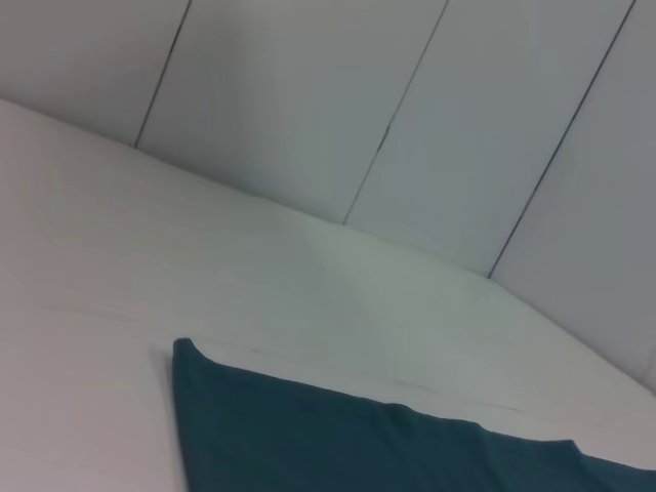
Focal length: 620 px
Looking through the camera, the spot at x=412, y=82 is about forty-four inches away.
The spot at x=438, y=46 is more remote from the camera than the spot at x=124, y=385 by thirty inches.
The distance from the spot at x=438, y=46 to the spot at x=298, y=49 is ten inches.
